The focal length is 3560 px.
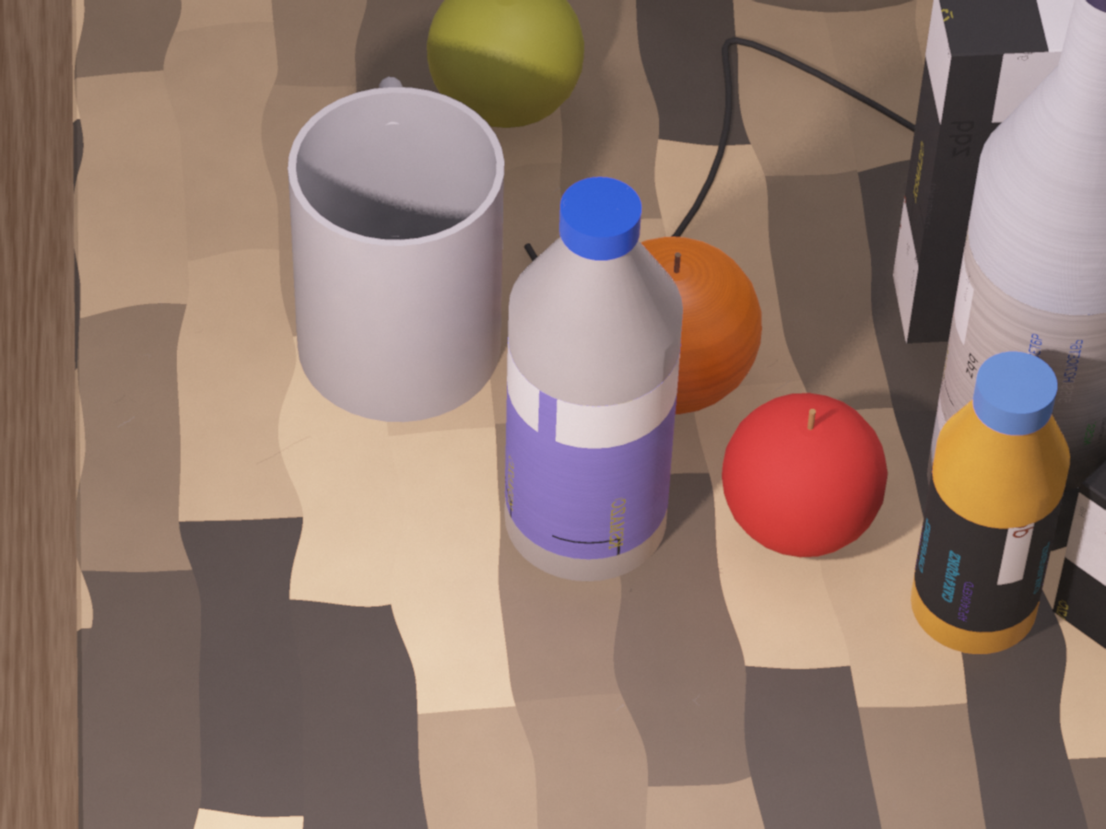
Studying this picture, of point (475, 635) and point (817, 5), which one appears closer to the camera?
point (475, 635)

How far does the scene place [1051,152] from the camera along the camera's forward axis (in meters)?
1.293

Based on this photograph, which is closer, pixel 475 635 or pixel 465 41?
pixel 475 635

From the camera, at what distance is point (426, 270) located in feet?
4.639

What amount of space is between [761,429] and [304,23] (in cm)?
34.6

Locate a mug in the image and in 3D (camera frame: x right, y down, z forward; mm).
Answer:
(391, 295), at (-65, -48, 1423)

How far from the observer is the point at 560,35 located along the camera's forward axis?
1.554m

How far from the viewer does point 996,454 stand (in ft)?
4.376

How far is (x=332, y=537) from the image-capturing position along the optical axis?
1447 millimetres

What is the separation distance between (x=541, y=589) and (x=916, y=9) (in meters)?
0.376

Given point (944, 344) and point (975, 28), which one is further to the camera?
point (944, 344)

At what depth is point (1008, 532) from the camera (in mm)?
1356

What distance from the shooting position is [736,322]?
57.12 inches

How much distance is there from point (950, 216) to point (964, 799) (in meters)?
0.244

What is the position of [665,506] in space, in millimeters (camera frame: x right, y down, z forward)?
(46, 37, 1436)

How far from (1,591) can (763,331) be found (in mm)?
901

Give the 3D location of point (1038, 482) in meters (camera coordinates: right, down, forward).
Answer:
(0.183, 0.026, 1.341)

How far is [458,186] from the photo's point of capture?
4.867ft
